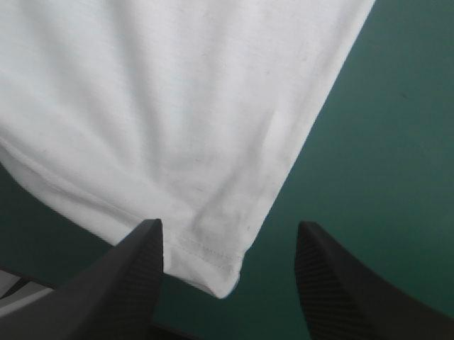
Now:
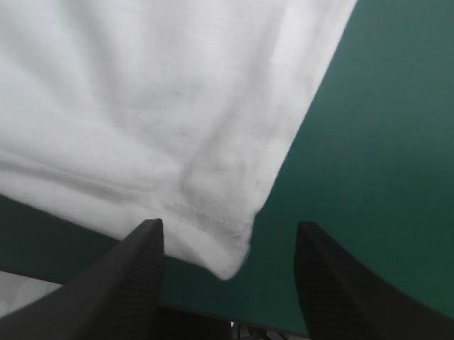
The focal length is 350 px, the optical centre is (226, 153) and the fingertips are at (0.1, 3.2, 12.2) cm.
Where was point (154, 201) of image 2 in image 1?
[172, 237]
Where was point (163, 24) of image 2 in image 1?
[195, 116]
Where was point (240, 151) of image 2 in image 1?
[238, 204]
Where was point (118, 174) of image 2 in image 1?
[151, 214]
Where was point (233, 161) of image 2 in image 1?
[232, 211]
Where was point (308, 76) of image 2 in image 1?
[287, 155]
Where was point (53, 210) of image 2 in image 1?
[104, 235]
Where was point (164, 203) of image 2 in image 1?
[180, 239]
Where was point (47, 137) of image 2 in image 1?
[108, 182]
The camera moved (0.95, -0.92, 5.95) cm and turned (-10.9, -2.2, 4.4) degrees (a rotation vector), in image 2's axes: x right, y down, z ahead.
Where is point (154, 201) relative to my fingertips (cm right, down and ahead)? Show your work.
Same point in image 1: (172, 237)
Lens distortion: small
Without the rotation = (172, 237) rotated by (10.9, 2.2, -4.4) degrees = (191, 172)
Parallax in x = 191 - 154 = 37 px
Pixels from centre = 191 - 226 = -35 px
Depth = (focal length * move right - pixels from centre * move ahead) / parallax = (350 * 0.95 - (-35) * 5.95) / 37 = (332.5 - (-208.25)) / 37 = 540.75 / 37 = 14.6 cm
Right of the camera = (x - centre x) * depth / focal length = (154 - 226) * 14.6 / 350 = -3.0 cm
Down from the camera = (y - centre y) * depth / focal length = (201 - 153) * 14.6 / 350 = 2.0 cm
From the fingertips = (right, down, depth) - fingertips = (-3.0, 2.0, 14.6) - (0.1, 3.2, 12.2) = (-3.1, -1.2, 2.4) cm
Would the fingertips close on that exact spot? no
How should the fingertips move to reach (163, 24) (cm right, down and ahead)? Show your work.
Same point in image 1: (195, 116)
Lens distortion: small
Without the rotation = (195, 116) rotated by (10.9, 2.2, -4.4) degrees = (202, 49)
Parallax in x = 202 - 163 = 39 px
Pixels from centre = 202 - 226 = -24 px
Depth = (focal length * move right - pixels from centre * move ahead) / parallax = (350 * 0.95 - (-24) * 5.95) / 39 = (332.5 - (-142.8)) / 39 = 475.3 / 39 = 12.2 cm
Right of the camera = (x - centre x) * depth / focal length = (163 - 226) * 12.2 / 350 = -2.2 cm
Down from the camera = (y - centre y) * depth / focal length = (24 - 153) * 12.2 / 350 = -4.5 cm
From the fingertips = (right, down, depth) - fingertips = (-2.2, -4.5, 12.2) - (0.1, 3.2, 12.2) = (-2.3, -7.7, 0.0) cm
Would the fingertips close on that exact spot? no
